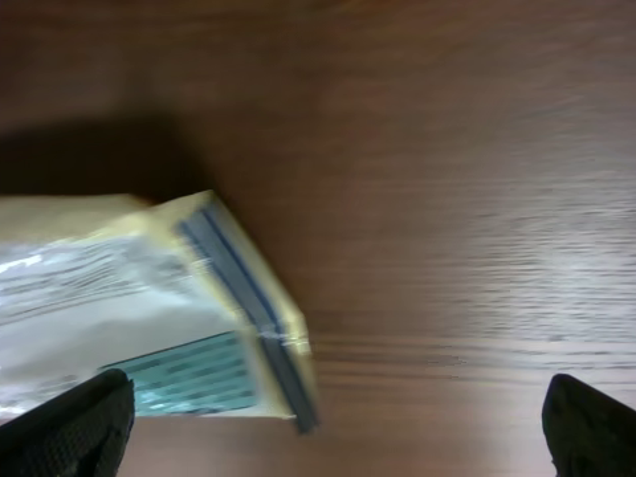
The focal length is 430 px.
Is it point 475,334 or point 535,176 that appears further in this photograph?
point 475,334

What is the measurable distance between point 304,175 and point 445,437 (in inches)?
6.49

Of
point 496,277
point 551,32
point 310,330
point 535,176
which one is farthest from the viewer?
point 310,330

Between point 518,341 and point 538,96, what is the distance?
10.9 cm

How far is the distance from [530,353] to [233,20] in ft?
0.605

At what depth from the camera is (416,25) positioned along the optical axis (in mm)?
135

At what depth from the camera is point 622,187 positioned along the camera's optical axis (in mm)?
151

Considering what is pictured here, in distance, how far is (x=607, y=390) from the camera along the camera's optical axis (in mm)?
200

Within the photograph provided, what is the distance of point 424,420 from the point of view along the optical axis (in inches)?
8.82

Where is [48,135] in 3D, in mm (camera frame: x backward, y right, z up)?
(-169, -104, 40)

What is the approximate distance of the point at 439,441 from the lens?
23.2cm

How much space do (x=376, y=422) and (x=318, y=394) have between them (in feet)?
0.119

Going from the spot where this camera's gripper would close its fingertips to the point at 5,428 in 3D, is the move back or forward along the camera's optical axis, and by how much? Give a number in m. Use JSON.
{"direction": "back", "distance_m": 0.027}

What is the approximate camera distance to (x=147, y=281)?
154mm

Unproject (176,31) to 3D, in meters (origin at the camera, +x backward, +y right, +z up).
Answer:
(-0.144, -0.047, 0.069)

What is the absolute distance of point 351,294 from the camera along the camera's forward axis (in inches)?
7.44

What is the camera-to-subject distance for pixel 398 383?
0.698 feet

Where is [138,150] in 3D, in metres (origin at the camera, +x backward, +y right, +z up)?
(-0.167, -0.069, 0.034)

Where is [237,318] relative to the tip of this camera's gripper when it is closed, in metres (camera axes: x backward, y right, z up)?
(-0.071, -0.034, 0.004)

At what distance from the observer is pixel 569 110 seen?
14.1cm

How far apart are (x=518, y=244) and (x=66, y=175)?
18.3 centimetres

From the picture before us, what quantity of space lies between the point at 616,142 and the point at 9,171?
0.232 meters

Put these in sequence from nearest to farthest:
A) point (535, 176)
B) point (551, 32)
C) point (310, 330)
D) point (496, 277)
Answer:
point (551, 32), point (535, 176), point (496, 277), point (310, 330)

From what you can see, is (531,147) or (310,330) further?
(310,330)

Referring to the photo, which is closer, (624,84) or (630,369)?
(624,84)

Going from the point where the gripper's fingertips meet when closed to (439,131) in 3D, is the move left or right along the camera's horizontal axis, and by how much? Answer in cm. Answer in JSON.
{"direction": "right", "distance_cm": 3.9}

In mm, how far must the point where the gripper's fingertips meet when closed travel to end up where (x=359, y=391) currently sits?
132
